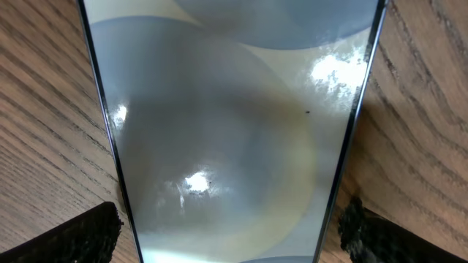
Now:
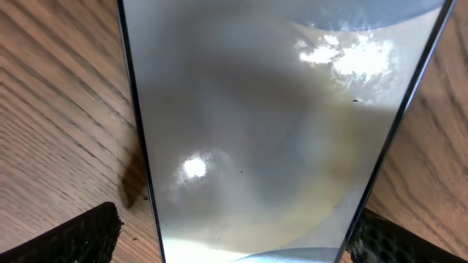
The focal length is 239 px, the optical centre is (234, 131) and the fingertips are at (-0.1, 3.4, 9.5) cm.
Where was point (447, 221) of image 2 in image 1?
[405, 221]
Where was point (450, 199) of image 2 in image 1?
[403, 198]
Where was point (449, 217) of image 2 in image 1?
[406, 217]
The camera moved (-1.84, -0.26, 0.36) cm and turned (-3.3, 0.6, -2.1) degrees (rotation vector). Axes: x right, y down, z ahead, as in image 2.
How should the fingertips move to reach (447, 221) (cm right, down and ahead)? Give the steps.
Same point in image 1: (405, 221)
Lens distortion: small
With the camera's turn undone = (405, 221) rotated by (3.3, -0.6, 2.1) degrees = (395, 211)
Parallax in x = 395 - 447 = -52 px
Pixels from centre = 395 - 234 = 161 px
Depth = (focal length * move right - pixels from centre * move ahead) / parallax = (239 * (-1.84) - 161 * 0.36) / (-52) = (-439.76 - 57.96) / (-52) = -497.72 / (-52) = 9.6 cm
Right of the camera ~ 8.7 cm
Down from the camera ~ 3.7 cm
Offset = (right, down, depth) - fingertips = (8.7, 3.7, 9.6) - (-0.1, 3.4, 9.5) = (8.8, 0.3, 0.1) cm
Is that point where the fingertips would close? no
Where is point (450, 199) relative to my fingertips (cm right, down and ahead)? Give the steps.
Same point in image 1: (403, 198)
Lens distortion: small
With the camera's turn undone = (403, 198) rotated by (3.3, -0.6, 2.1) degrees = (395, 189)
Parallax in x = 395 - 450 = -55 px
Pixels from centre = 395 - 234 = 161 px
Depth = (focal length * move right - pixels from centre * move ahead) / parallax = (239 * (-1.84) - 161 * 0.36) / (-55) = (-439.76 - 57.96) / (-55) = -497.72 / (-55) = 9.0 cm
Right of the camera = (x - centre x) * depth / focal length = (450 - 234) * 9.0 / 239 = 8.1 cm
Down from the camera = (y - centre y) * depth / focal length = (199 - 131) * 9.0 / 239 = 2.6 cm
Offset = (right, down, depth) - fingertips = (8.1, 2.6, 9.0) - (-0.1, 3.4, 9.5) = (8.2, -0.8, -0.5) cm
Is that point where the fingertips would close? no
